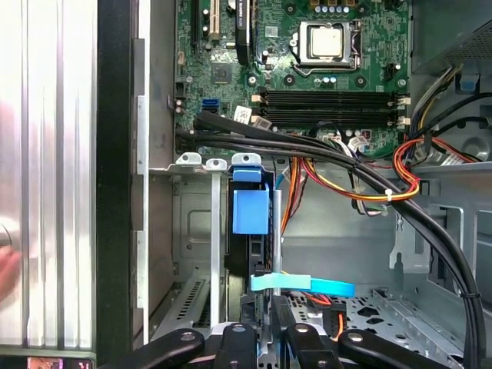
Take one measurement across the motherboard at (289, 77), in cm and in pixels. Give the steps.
Actual span ≈ 24.4 cm
Endpoints: (175, 77), (407, 77)
Span in pixels = 407 - 175 = 232 px
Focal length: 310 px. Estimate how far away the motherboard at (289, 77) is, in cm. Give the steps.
Depth = focal length * actual span / span in pixels = 310 * 24.4 / 232 = 32.6 cm
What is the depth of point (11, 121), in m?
0.337
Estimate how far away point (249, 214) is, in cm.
18.1
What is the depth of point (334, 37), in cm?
31.3
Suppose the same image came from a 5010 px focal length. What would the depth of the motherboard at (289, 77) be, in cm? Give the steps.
Depth = focal length * actual span / span in pixels = 5010 * 24.4 / 232 = 526.9 cm
